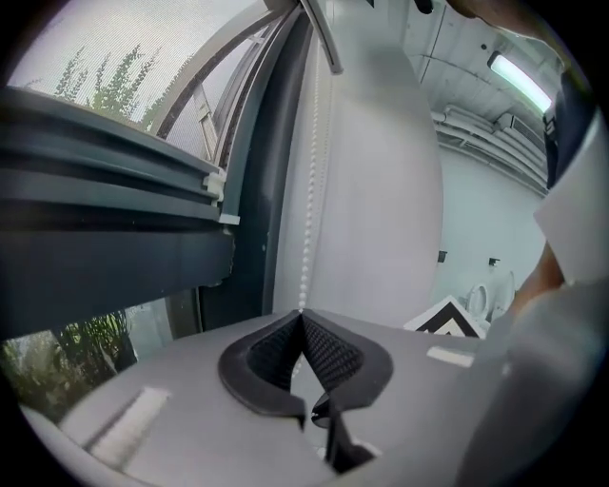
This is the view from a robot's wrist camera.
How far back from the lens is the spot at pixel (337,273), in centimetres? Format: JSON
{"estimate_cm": 19.4}
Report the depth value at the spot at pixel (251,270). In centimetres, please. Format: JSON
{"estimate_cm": 18.5}
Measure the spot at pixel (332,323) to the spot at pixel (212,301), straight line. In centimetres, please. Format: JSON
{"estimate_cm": 21.7}
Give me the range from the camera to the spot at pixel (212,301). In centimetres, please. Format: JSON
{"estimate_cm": 21.0}
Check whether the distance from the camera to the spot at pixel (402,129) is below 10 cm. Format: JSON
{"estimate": false}
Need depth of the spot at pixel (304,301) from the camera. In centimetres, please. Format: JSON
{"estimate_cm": 20.3}
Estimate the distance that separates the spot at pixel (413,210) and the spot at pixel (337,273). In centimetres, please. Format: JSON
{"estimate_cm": 13.5}
